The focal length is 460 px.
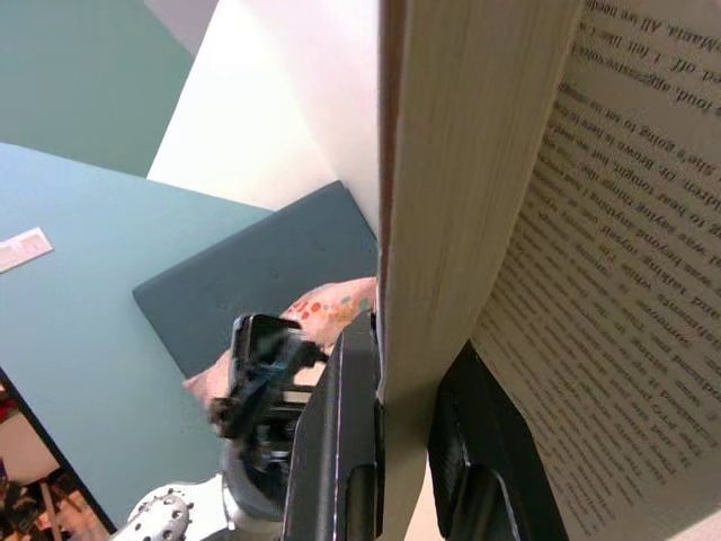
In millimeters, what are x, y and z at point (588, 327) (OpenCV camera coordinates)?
(54, 15, 107)

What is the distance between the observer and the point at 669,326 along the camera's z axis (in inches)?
3.60

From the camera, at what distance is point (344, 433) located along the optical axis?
65mm

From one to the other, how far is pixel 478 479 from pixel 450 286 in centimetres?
2.8

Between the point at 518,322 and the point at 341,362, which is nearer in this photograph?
the point at 341,362

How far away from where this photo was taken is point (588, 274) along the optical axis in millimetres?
101

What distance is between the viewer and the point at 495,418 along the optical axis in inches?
2.71

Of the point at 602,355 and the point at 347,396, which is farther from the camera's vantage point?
the point at 602,355

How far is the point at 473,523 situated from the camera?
68 mm

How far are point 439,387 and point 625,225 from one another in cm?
5.0

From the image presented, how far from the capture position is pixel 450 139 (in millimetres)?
58

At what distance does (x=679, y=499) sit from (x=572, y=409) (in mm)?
27

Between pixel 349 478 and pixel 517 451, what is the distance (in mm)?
25

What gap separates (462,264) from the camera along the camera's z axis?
0.063m

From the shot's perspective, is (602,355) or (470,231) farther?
(602,355)

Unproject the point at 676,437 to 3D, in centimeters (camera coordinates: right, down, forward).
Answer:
(6.8, 3.7, 9.7)

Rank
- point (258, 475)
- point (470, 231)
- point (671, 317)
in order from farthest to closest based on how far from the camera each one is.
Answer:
point (258, 475)
point (671, 317)
point (470, 231)

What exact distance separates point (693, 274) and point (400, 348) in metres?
0.058

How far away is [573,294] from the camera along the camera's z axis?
0.350 feet

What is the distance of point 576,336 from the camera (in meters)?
0.110

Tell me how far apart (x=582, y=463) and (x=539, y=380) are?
2.3cm

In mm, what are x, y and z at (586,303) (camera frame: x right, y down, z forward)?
(53, 9, 105)

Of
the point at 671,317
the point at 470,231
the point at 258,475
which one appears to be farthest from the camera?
the point at 258,475
